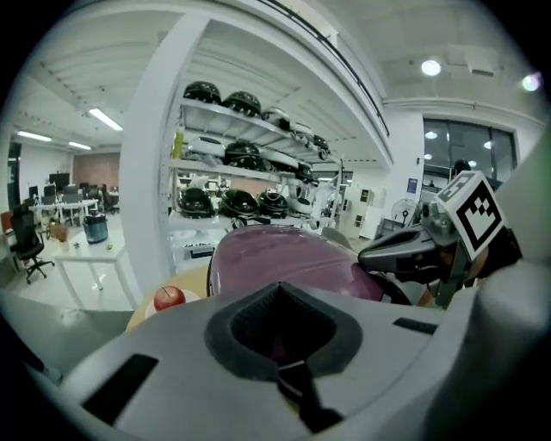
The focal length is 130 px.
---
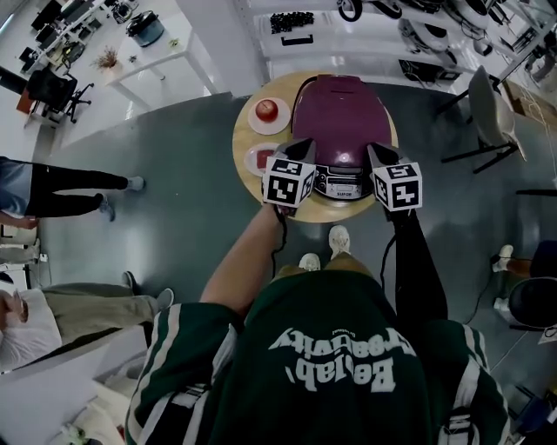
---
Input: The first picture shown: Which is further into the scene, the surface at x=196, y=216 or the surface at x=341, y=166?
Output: The surface at x=341, y=166.
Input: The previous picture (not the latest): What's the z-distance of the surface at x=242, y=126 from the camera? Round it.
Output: Somewhere near 98 centimetres.
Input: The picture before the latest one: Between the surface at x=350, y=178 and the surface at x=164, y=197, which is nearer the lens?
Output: The surface at x=164, y=197 is the nearer one.
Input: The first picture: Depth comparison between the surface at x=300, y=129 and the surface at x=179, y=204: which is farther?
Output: The surface at x=300, y=129 is farther.
